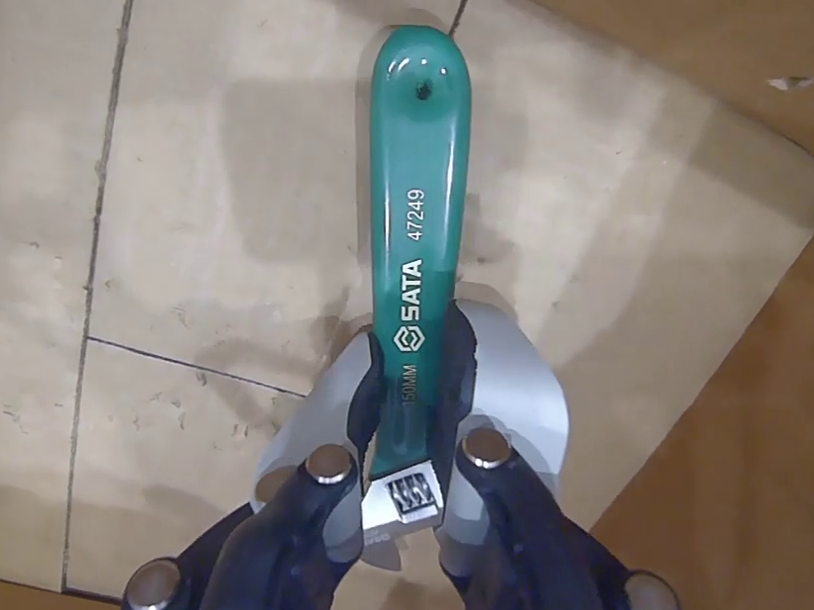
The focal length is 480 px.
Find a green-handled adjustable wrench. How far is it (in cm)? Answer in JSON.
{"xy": [418, 116], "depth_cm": 9.8}
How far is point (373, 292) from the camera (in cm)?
11.9
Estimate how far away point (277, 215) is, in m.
0.113
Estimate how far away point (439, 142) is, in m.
0.101
